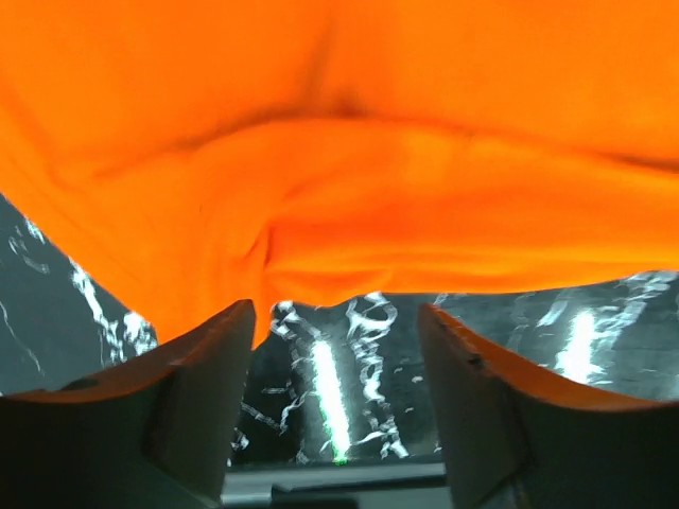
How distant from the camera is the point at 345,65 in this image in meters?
0.176

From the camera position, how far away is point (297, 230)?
0.211 m

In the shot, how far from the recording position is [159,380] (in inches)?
3.00

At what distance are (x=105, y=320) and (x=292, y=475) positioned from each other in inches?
7.45

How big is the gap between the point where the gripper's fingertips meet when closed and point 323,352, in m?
0.120

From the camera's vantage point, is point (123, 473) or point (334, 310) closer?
point (123, 473)

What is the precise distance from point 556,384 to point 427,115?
5.45 inches

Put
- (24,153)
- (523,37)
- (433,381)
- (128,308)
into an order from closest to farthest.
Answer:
(433,381), (523,37), (24,153), (128,308)

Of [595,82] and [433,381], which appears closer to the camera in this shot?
[433,381]

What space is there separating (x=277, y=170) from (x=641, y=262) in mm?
193

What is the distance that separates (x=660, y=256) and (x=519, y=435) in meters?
0.197

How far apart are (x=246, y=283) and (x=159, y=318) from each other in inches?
2.62

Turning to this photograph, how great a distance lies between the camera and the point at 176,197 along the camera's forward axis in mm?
208

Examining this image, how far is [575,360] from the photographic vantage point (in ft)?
0.848

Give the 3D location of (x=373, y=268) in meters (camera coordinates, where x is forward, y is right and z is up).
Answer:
(0.219, 0.017, -0.005)

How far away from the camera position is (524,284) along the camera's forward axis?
0.224 metres

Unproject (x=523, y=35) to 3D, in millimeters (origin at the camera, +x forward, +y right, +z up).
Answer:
(167, 74, 91)

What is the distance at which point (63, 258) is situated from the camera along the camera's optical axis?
0.232m

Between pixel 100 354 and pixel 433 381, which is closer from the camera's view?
pixel 433 381

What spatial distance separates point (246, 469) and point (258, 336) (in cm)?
14.6

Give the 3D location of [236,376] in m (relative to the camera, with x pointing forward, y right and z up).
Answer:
(0.126, -0.032, -0.036)

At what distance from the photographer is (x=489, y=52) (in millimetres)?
171

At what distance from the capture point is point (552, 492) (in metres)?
0.063

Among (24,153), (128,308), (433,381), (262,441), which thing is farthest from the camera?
(262,441)

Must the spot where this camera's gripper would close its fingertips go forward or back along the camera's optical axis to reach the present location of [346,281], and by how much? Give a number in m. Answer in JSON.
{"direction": "forward", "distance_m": 0.073}

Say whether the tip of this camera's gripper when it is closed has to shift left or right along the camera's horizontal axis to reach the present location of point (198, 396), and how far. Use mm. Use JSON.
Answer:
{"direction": "left", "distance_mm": 30}

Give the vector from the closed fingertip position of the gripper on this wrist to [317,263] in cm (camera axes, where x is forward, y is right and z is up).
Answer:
(6.6, -1.0, 1.7)
